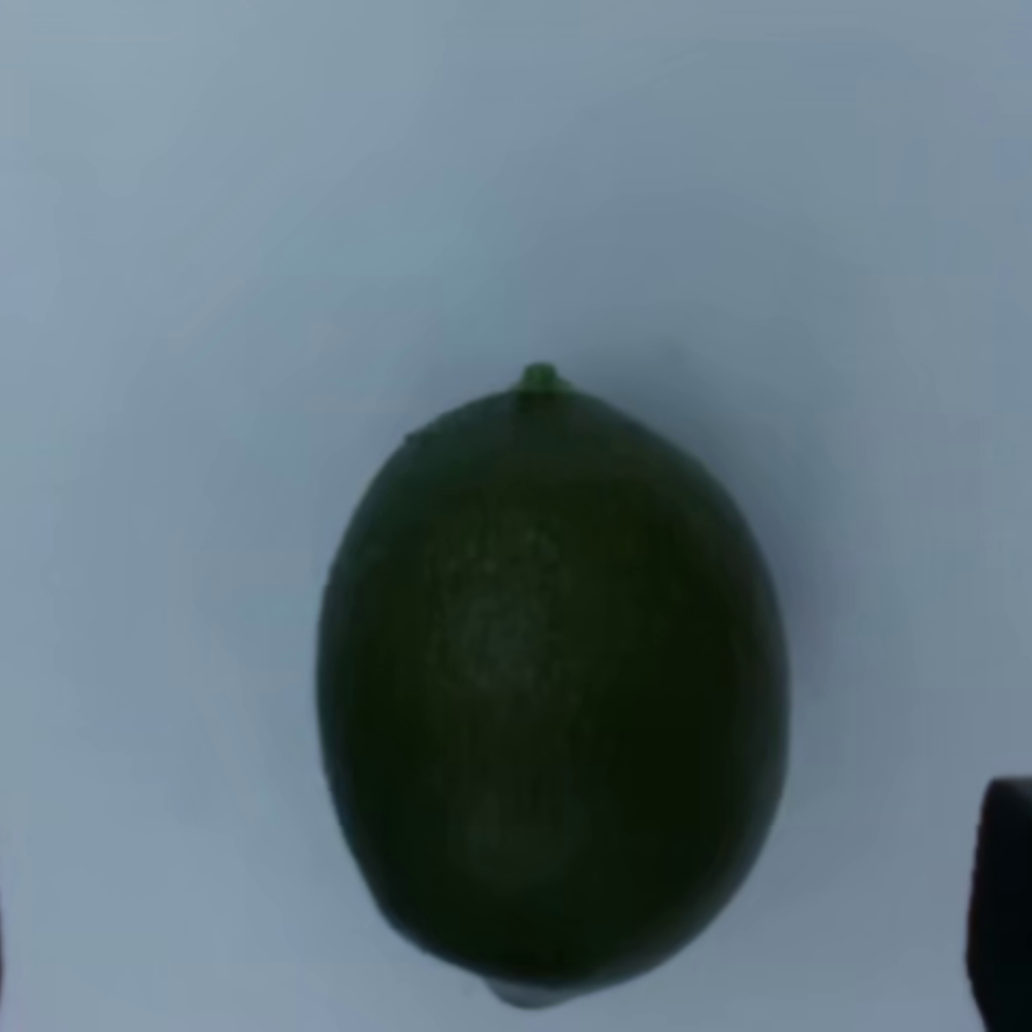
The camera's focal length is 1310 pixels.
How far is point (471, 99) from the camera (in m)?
0.180
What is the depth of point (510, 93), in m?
0.179
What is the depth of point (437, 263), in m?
0.186
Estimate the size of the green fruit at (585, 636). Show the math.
True size ≈ 6.4 cm
Endpoints: (398, 928), (696, 465)
Size in pixels = √((696 - 398)² + (928 - 465)²) = 551 px
